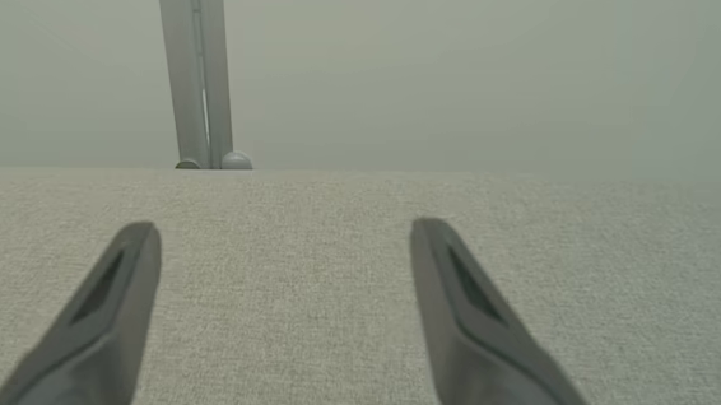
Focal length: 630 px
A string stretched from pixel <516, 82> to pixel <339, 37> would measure 8 inches.
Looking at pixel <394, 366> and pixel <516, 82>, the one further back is pixel <516, 82>.
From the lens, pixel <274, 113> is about 31 inches away.
